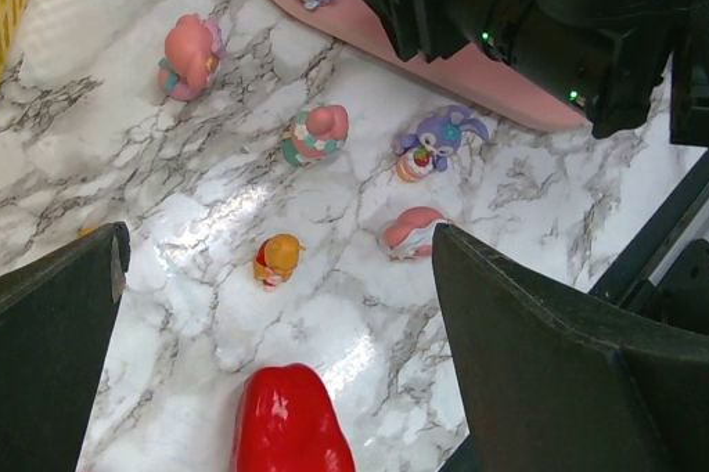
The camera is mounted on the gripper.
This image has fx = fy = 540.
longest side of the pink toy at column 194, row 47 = 2.5 inches
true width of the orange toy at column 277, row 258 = 1.1 inches
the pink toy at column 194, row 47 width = 1.5 inches
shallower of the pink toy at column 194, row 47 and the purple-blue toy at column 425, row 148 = the pink toy
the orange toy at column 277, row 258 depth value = 14.2 inches
